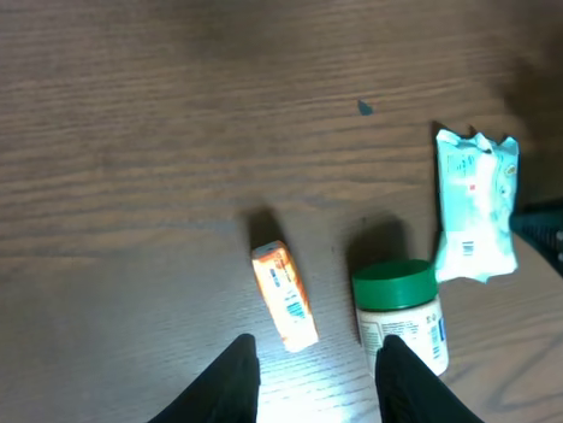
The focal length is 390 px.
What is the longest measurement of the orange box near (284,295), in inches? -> 3.1 inches.
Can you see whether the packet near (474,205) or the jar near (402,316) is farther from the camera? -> The packet.
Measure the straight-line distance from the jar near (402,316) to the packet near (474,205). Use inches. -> 5.1 inches.
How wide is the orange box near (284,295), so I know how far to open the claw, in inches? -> 1.1 inches.
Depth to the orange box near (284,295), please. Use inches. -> 11.0 inches.
